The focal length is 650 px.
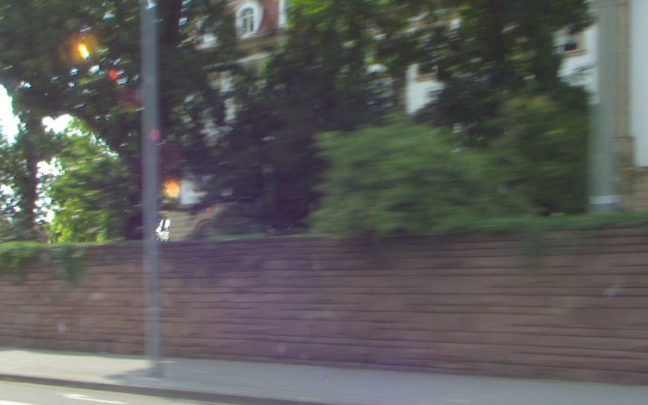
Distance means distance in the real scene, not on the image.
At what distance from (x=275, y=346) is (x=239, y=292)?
1267mm

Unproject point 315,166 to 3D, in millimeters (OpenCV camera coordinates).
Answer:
(-223, -742, 14669)

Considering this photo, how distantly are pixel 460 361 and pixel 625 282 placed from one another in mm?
2686

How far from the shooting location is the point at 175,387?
31.5 feet

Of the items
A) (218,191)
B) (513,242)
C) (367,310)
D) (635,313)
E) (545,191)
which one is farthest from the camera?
(545,191)

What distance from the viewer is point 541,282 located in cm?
1019

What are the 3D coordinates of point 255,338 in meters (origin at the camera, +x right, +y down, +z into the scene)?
(-1.34, 2.55, 12.35)

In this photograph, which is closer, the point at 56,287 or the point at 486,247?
the point at 486,247

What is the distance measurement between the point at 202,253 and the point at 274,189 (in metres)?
2.17

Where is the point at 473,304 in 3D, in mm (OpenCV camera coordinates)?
(2419, 1613, 10713)

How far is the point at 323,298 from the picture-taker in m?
11.8

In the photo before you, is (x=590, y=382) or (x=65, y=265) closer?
(x=590, y=382)

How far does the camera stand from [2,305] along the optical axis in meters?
15.6

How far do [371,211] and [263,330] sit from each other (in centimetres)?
314

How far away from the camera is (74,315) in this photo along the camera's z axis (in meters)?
14.5

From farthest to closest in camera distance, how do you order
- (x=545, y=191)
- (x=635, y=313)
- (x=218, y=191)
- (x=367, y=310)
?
(x=545, y=191) > (x=218, y=191) > (x=367, y=310) > (x=635, y=313)

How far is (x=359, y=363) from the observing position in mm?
11432

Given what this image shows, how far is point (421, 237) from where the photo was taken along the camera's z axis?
1118 cm

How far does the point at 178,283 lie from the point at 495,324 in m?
6.39

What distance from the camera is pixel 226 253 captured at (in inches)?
504

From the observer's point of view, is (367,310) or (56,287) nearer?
(367,310)

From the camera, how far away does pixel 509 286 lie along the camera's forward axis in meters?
10.5

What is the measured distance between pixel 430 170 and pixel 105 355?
310 inches
